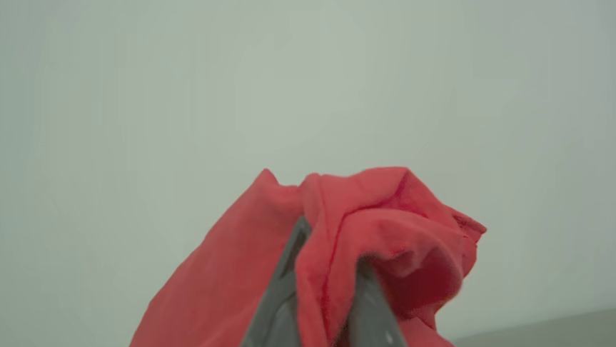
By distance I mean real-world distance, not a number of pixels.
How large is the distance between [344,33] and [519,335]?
0.728 meters

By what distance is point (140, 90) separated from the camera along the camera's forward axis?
1.723 feet

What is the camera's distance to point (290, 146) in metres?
0.603

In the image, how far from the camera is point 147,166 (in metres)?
0.536

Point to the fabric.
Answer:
[391, 213]

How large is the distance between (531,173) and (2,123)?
3.185ft

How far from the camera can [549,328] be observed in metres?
0.748

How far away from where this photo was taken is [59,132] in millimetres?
497

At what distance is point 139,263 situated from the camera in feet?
1.770

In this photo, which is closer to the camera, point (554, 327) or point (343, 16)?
point (343, 16)

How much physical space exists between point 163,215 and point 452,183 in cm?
55.5

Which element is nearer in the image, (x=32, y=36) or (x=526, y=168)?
(x=32, y=36)

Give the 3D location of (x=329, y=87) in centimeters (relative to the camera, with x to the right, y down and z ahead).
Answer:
(3.8, -14.5, 61.2)

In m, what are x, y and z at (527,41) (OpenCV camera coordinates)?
(0.455, -0.275, 0.724)

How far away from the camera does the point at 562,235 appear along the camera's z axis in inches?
32.23

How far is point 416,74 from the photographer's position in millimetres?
659

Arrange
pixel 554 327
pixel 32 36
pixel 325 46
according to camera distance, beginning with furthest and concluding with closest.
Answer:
pixel 554 327 → pixel 325 46 → pixel 32 36

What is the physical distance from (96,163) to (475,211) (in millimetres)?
711
